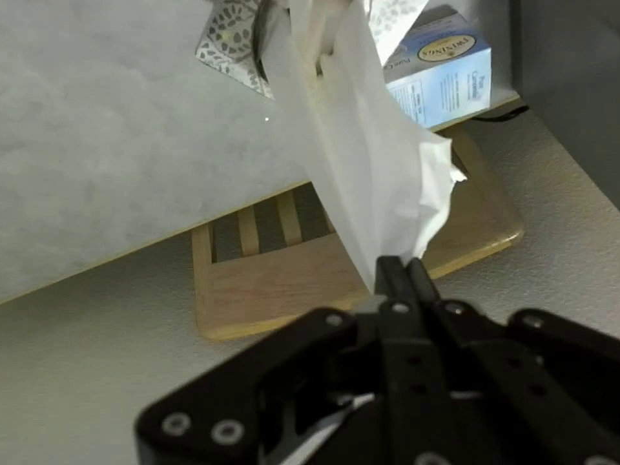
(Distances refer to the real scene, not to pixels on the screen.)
Please determine how far apart the spot at (590, 103) and the spot at (325, 314) are. Answer: 379 mm.
Figure out whether the spot at (95, 82) or the spot at (325, 314) is nearer the camera. Answer: The spot at (325, 314).
how much further back is the spot at (531, 93) compared to the spot at (590, 103) Answer: 116 mm.
Camera-to-spot at (403, 62) range? Answer: 449 mm.
Assess if the spot at (185, 26) is at a larger distance from the camera than the spot at (130, 127). Answer: Nope.
Give an estimate of the distance between the spot at (403, 62) and the spot at (185, 26). Answer: 211 mm.
